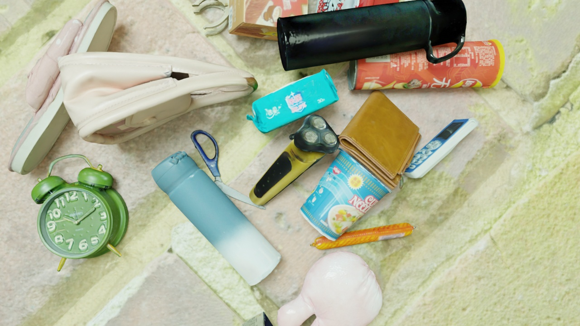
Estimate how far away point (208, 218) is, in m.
0.566
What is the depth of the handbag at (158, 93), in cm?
55.3
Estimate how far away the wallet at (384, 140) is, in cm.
59.9
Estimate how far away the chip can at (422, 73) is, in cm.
61.5
